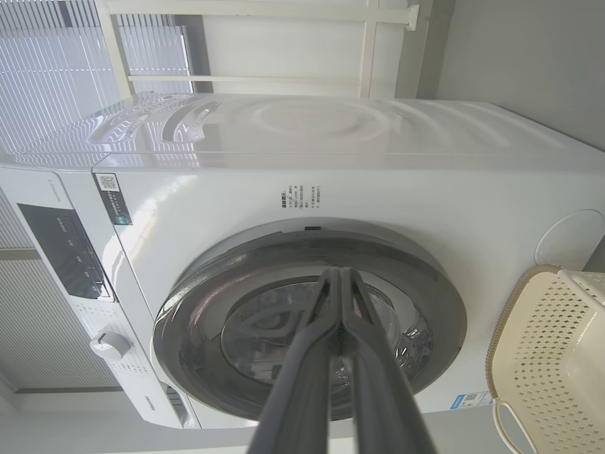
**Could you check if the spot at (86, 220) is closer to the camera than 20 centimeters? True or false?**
false

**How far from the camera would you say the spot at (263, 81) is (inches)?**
48.6 inches

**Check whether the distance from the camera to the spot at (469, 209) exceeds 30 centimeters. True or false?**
true

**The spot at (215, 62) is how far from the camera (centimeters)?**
121.7 centimeters

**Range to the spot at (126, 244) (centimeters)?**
41.0 centimeters

